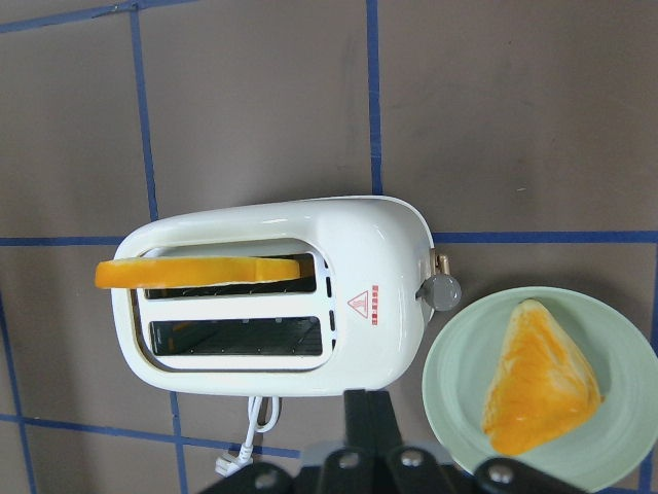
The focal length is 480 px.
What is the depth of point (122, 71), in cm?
49.6
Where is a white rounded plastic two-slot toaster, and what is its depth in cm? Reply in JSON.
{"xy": [339, 328], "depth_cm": 30.4}
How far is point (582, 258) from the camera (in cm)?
41.2
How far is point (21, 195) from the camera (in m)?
0.560
